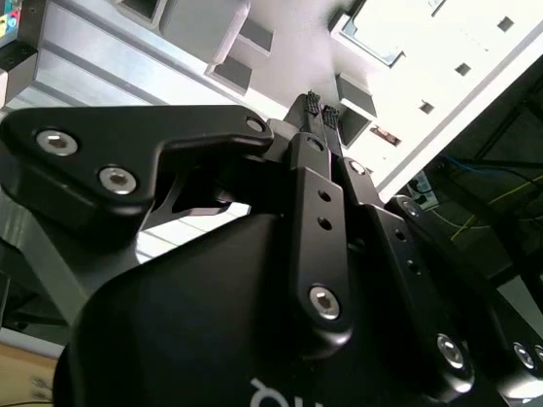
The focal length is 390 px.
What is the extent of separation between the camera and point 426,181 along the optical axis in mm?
1339

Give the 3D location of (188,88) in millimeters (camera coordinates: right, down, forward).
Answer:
(-68, -94, 319)

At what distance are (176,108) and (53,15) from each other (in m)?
0.26

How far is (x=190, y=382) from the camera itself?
56 mm

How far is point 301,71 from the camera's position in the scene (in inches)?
12.04

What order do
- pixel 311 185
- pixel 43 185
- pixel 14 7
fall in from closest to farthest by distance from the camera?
pixel 43 185 < pixel 311 185 < pixel 14 7

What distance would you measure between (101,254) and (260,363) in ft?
0.12

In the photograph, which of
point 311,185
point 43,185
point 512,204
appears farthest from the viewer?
point 512,204

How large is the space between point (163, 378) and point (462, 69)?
33.0cm

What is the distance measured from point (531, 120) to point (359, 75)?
44.82 inches

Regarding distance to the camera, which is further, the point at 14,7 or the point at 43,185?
the point at 14,7

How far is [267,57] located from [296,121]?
15.4 centimetres

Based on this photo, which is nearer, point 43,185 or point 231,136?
point 43,185

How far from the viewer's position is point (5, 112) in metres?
0.34

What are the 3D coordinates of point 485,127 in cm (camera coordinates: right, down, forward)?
(67.1, -23.8, 119.1)

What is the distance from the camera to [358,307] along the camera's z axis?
0.282ft

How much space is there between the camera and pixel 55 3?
0.935 ft

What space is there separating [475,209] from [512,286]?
39.8 centimetres

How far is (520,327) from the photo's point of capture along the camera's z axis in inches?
3.86

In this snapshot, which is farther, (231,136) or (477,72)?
(477,72)

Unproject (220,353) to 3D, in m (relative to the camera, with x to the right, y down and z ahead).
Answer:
(-0.008, 0.024, 0.062)

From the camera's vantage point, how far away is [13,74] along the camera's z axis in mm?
278

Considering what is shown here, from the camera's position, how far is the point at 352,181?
0.409 feet
